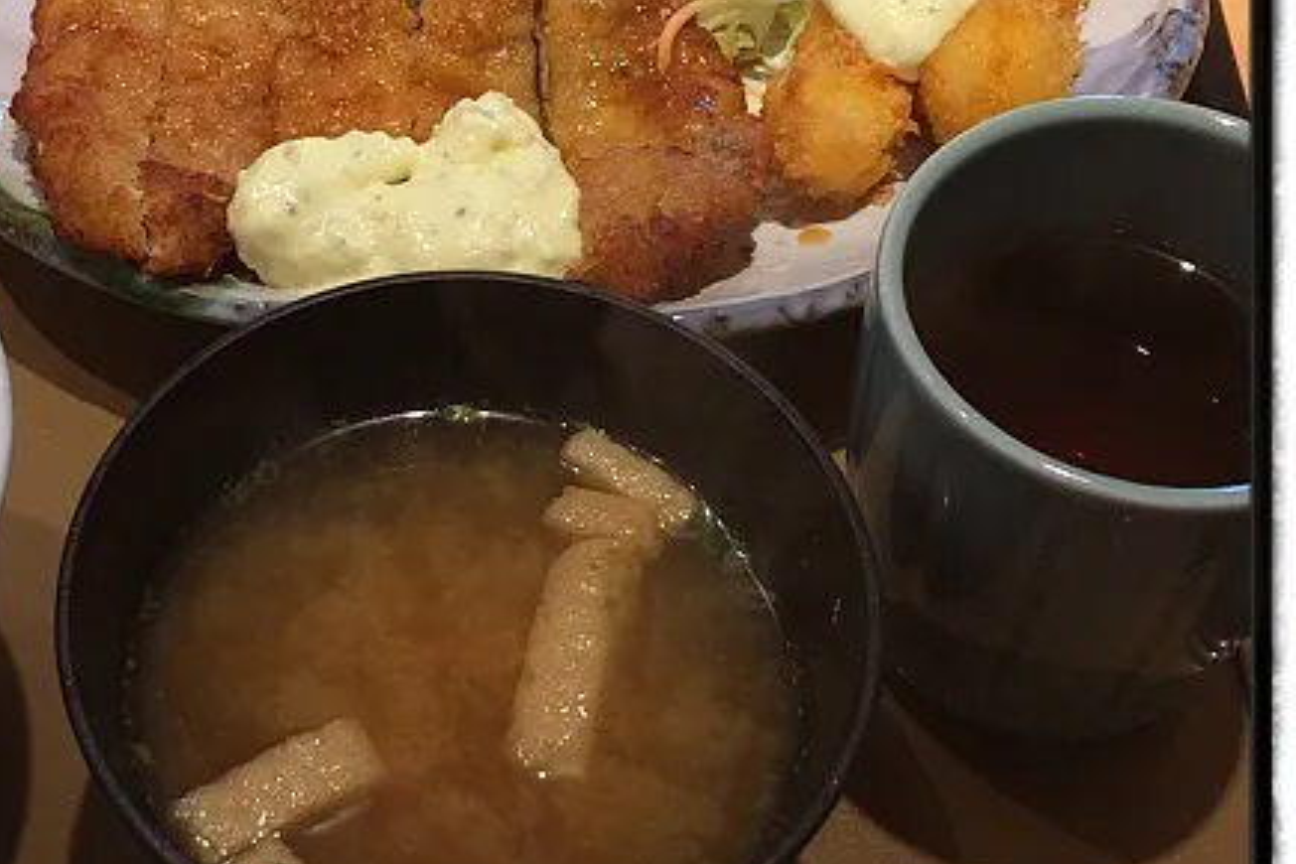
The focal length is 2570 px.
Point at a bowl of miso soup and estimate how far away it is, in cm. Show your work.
Position in the image: (469, 633)
Endpoints: (58, 627), (874, 639)
Apparent size = sqrt((874 - 58)^2 + (639 - 627)^2) = 816 px
Actual size: about 12.1 cm
Distance from the camera = focal length * actual size / apparent size = 2570 * 12.1 / 816 = 38.1 cm
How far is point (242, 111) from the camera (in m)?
0.491
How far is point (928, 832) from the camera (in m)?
0.389
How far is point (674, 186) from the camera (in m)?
0.465
